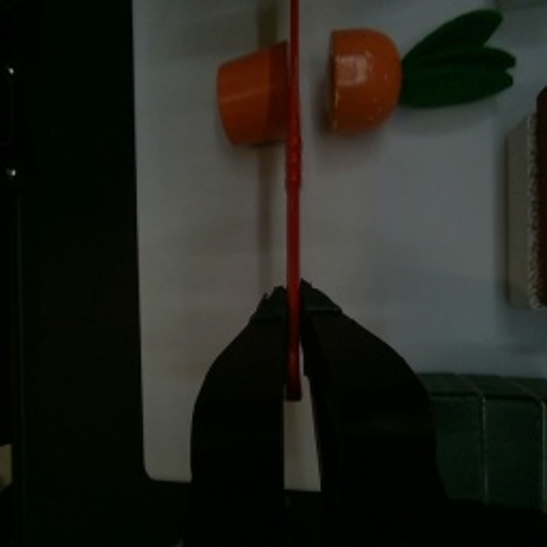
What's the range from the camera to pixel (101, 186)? Close to 0.228 metres.
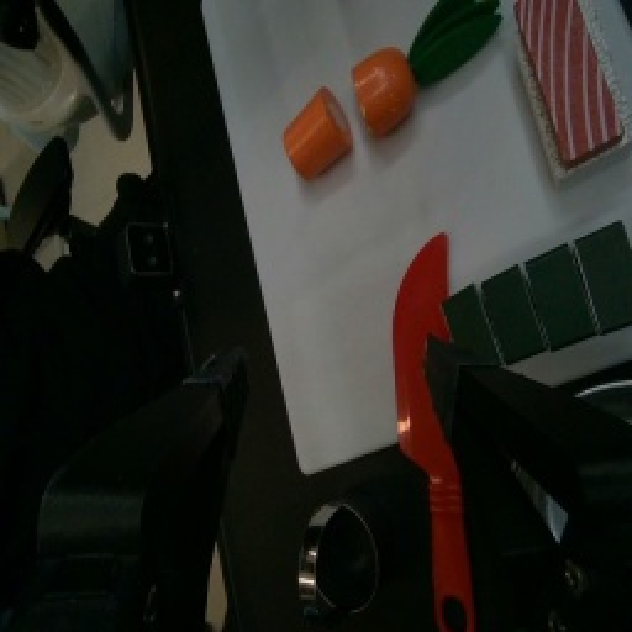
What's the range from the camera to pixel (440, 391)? Close to 0.132 metres.
